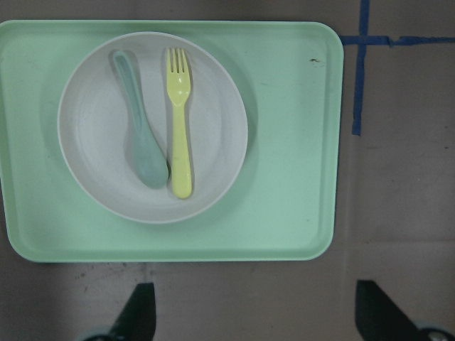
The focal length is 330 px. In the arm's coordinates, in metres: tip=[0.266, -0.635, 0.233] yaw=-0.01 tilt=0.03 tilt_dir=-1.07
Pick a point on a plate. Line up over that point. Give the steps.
Plate: pixel (95, 129)
Going straight down, the gripper lands at: (237, 197)
Error right in the image: about -0.154 m
Error up in the image: about 0.080 m
Image right, in the arm's axes = (cos(yaw), sin(yaw)) = (cos(-0.01), sin(-0.01)) = (1.000, -0.010)
Image up, in the arm's axes = (-sin(yaw), cos(yaw)) = (0.010, 1.000)
Move = error right * image right + error up * image up = -0.154 * (1.000, -0.010) + 0.080 * (0.010, 1.000) = (-0.153, 0.082) m
Target = tip + move = (0.266, -0.635) + (-0.153, 0.082) = (0.113, -0.553) m
Length of the move = sqrt((-0.153)^2 + 0.082^2) = 0.174 m
Lined up before moving (within 0.02 m)? 0.174 >= 0.02, so no
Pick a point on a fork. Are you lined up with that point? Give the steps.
Fork: pixel (178, 70)
Going straight down, the gripper lands at: (237, 197)
Error right in the image: about -0.062 m
Error up in the image: about 0.142 m
Image right, in the arm's axes = (cos(yaw), sin(yaw)) = (cos(-0.01), sin(-0.01)) = (1.000, -0.010)
Image up, in the arm's axes = (-sin(yaw), cos(yaw)) = (0.010, 1.000)
Move = error right * image right + error up * image up = -0.062 * (1.000, -0.010) + 0.142 * (0.010, 1.000) = (-0.061, 0.143) m
Target = tip + move = (0.266, -0.635) + (-0.061, 0.143) = (0.205, -0.492) m
Length of the move = sqrt((-0.061)^2 + 0.143^2) = 0.155 m
Lined up (within 0.02 m)? 0.155 >= 0.02, so no
